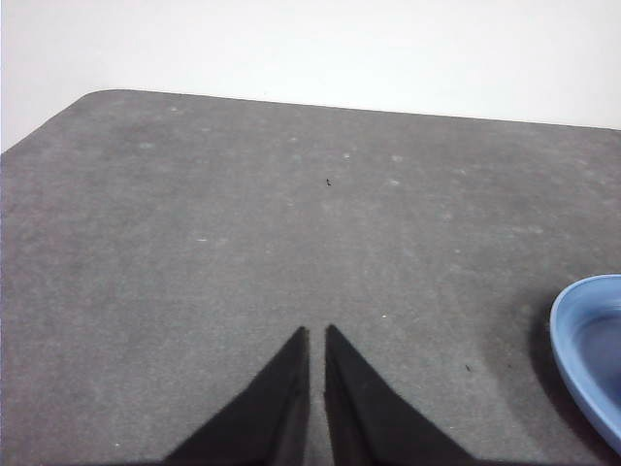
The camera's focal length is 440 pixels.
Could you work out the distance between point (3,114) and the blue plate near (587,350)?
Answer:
837 mm
